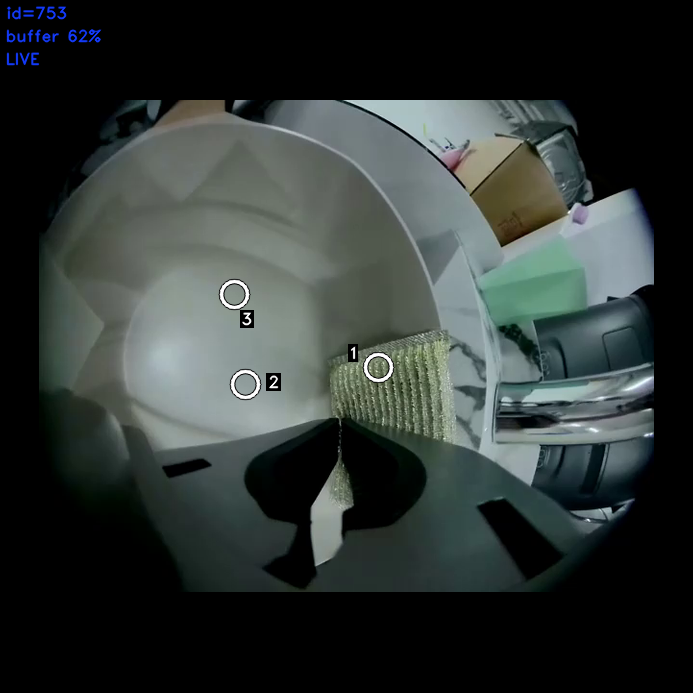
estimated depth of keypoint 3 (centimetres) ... 11
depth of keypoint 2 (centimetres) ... 11
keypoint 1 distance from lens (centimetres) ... 11
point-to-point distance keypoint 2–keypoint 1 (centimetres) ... 12
